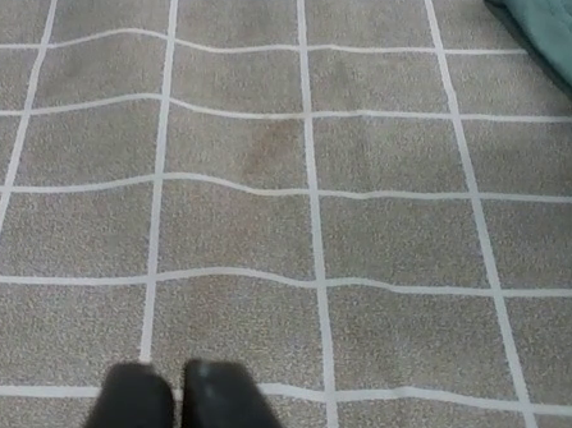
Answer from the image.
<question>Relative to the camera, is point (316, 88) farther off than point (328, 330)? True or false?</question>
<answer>True</answer>
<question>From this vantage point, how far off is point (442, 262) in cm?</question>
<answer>33.4 cm</answer>
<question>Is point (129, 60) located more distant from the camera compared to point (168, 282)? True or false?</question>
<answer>True</answer>
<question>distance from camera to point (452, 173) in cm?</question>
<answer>36.3 cm</answer>
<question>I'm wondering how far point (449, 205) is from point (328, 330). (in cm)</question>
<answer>6.4 cm</answer>
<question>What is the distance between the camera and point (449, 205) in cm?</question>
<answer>35.2 cm</answer>
